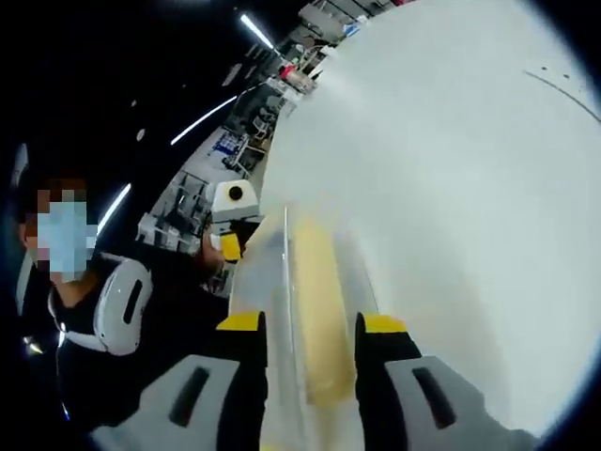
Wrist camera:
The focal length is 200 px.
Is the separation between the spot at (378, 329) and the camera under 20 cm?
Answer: yep
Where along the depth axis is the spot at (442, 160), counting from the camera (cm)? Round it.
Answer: roughly 15 cm
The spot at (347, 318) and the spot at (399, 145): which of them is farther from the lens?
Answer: the spot at (399, 145)
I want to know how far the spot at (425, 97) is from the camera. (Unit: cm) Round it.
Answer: roughly 19 cm
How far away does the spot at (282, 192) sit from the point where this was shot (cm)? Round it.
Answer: roughly 46 cm
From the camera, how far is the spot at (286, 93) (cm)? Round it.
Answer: roughly 98 cm
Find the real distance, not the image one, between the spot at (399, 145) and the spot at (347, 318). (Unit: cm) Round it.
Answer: roughly 20 cm
